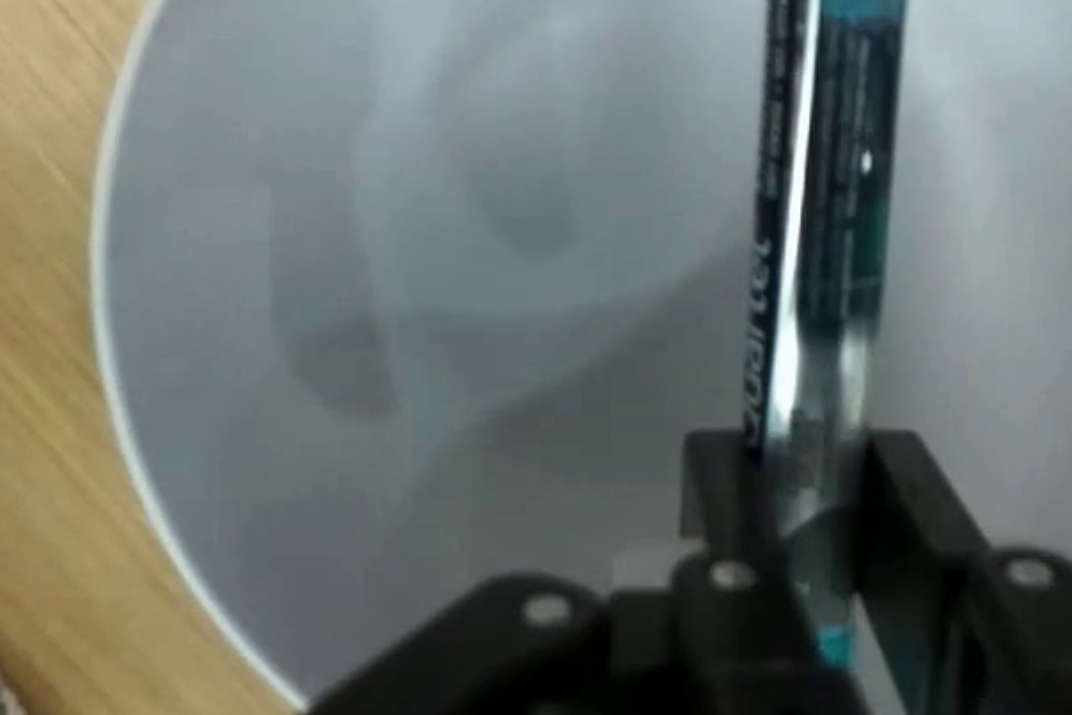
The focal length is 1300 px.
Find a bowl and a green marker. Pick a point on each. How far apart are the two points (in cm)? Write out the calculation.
Bowl: pixel (270, 142), depth ≈ 20.1 cm
Green marker: pixel (827, 142), depth ≈ 14.3 cm
Difference across the image ≈ 7.5 cm
Depth difference = 20.1 − 14.3 = 5.8 cm
Straight-line distance = √(difference across the image² + depth difference²) = √(7.5² + 5.8²) = 9.5 cm
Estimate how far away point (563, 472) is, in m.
0.24
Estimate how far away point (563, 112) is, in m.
0.23
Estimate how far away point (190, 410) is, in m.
0.19
